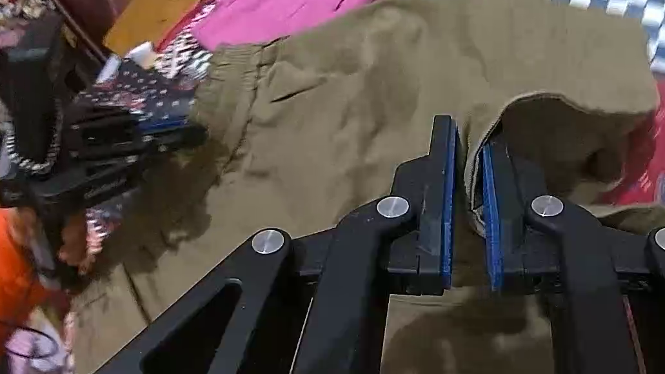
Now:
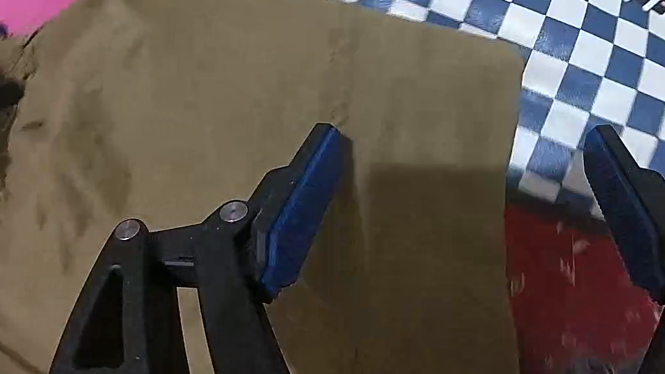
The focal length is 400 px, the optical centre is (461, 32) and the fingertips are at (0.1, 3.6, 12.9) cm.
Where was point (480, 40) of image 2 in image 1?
[619, 8]
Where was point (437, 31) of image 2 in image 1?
[597, 7]
